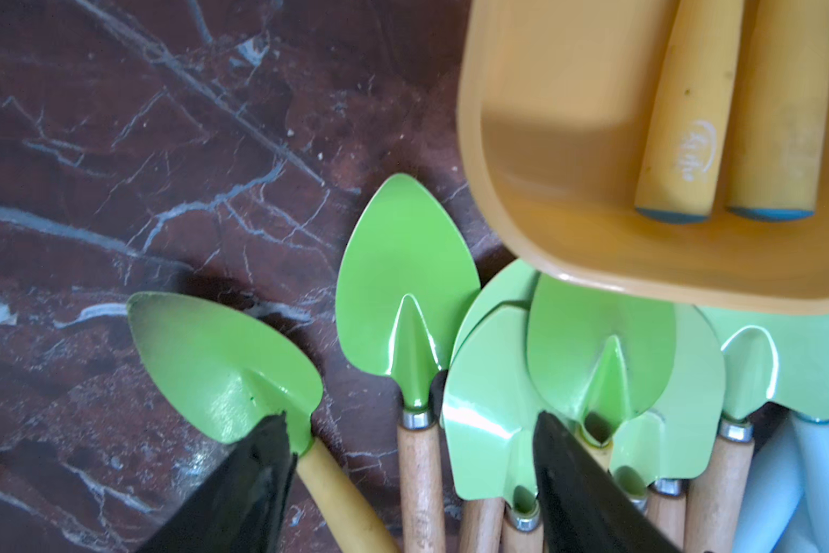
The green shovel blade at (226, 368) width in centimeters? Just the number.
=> 9.0
